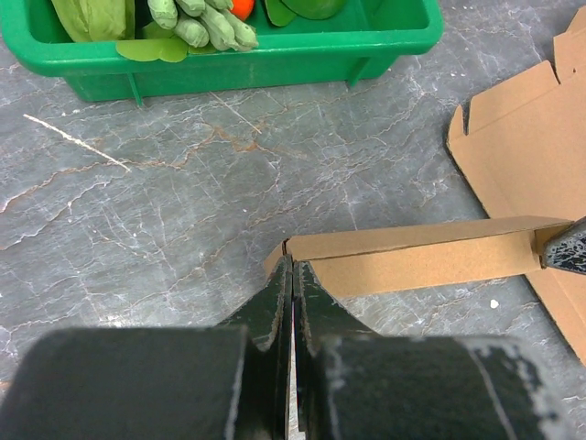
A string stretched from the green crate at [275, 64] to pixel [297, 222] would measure one hundred two millimetres.
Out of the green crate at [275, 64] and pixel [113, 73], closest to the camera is pixel [113, 73].
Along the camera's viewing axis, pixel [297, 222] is two hundred forty-five millimetres out.
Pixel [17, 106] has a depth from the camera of two hundred sixteen millimetres.
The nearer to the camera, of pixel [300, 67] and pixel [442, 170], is pixel [300, 67].
